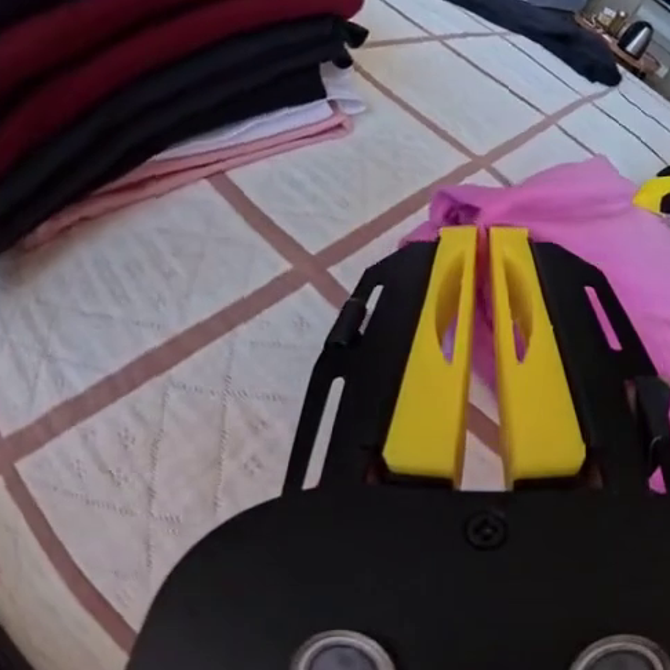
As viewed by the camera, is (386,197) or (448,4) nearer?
(386,197)

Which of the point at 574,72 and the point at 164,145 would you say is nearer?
the point at 164,145

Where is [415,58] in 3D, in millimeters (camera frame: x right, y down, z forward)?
(70, -295, 340)

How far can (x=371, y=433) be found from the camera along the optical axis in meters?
0.074

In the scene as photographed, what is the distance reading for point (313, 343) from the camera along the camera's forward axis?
188 mm

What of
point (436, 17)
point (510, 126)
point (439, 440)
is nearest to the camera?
point (439, 440)

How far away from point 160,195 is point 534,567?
235 millimetres

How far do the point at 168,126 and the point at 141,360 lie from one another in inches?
4.22

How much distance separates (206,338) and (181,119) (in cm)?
10.4

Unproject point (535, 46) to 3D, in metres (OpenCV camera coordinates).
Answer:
(0.320, -0.493, 0.469)

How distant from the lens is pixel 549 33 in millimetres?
465

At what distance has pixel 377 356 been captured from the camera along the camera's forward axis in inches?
3.35

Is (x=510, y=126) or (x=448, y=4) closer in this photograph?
(x=510, y=126)

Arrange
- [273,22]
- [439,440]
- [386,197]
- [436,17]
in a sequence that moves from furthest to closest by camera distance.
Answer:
[436,17] → [386,197] → [273,22] → [439,440]

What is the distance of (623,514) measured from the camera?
45 mm

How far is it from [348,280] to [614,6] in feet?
12.828

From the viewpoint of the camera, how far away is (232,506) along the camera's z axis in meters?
0.153

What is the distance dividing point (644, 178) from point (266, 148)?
1.475 feet

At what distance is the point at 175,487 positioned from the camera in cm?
15.2

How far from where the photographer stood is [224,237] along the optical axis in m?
0.205

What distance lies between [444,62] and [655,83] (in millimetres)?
3541

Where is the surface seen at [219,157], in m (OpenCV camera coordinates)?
(-0.075, -0.099, 0.217)

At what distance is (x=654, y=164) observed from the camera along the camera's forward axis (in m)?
0.367
